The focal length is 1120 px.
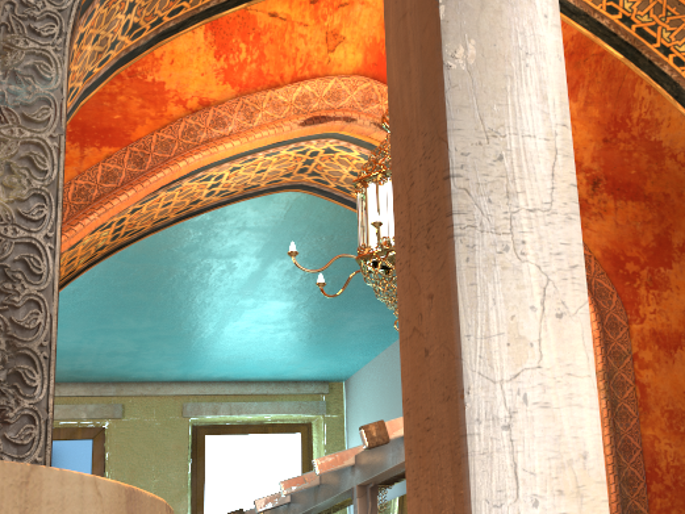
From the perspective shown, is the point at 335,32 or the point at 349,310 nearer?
the point at 335,32

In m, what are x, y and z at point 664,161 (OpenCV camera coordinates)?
(2.45, -0.75, 8.41)

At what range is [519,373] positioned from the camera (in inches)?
62.4

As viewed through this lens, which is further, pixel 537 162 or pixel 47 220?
pixel 47 220

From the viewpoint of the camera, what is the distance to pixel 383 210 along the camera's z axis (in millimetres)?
6421

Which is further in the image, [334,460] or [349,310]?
[349,310]

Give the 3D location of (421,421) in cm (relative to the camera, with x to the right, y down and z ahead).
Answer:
(12, 25, 170)

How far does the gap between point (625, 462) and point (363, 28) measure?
3.45 m

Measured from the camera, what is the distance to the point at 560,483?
1549 millimetres

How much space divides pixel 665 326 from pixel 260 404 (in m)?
7.89

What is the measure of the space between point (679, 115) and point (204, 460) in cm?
845

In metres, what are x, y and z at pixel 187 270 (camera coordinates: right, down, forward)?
(-1.33, 0.12, 10.64)

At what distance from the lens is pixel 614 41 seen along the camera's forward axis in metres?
5.92

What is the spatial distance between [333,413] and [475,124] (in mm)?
13758

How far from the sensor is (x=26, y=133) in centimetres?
364

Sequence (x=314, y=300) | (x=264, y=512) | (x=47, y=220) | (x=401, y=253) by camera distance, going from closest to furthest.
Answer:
(x=401, y=253)
(x=47, y=220)
(x=314, y=300)
(x=264, y=512)

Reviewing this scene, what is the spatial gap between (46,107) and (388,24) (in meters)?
1.95

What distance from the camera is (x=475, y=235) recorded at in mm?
1637

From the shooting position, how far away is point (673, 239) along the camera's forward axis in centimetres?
824

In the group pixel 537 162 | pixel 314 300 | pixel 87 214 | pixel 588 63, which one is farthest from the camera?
pixel 314 300

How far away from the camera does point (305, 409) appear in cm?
1512

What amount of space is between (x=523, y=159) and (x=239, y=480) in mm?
13504

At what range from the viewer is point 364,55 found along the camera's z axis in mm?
7675
